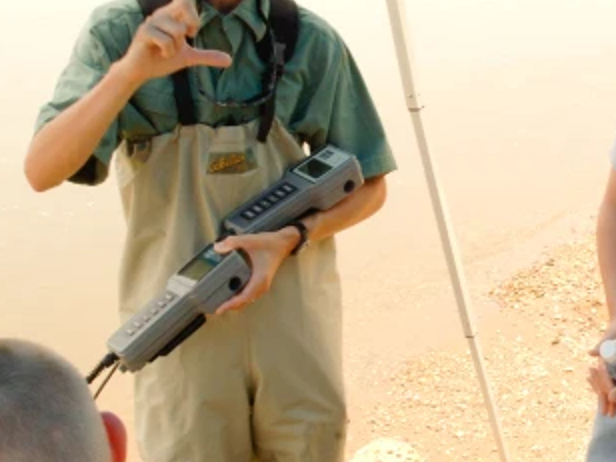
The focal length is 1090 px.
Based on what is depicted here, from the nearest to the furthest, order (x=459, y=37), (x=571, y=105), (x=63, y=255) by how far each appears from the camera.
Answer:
1. (x=63, y=255)
2. (x=571, y=105)
3. (x=459, y=37)

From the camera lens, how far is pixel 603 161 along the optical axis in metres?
8.97

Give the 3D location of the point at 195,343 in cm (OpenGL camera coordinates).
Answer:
(-27, -27, -266)

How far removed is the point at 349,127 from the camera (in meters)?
2.78

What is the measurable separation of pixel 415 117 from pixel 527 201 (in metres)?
4.99

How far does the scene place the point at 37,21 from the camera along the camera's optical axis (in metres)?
14.6

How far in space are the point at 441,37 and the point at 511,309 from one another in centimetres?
787

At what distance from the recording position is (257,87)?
104 inches

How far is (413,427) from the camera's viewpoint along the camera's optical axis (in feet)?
16.9

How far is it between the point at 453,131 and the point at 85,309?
4.40 m

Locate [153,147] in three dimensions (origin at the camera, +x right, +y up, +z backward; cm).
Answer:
(-36, 20, -261)

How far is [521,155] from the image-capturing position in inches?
367

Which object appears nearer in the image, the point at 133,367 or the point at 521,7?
the point at 133,367

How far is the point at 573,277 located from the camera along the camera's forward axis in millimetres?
6626

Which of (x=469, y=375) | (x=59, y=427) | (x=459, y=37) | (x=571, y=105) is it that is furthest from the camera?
(x=459, y=37)

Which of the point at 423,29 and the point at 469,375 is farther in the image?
the point at 423,29

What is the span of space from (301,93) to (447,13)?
12.7 meters

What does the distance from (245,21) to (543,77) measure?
952 cm

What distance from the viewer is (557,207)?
8140 millimetres

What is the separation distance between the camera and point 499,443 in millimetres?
4010

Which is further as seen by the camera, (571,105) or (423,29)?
(423,29)

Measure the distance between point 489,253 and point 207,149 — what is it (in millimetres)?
5053

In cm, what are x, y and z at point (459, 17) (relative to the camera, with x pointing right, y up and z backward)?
(207, 293, -1469)
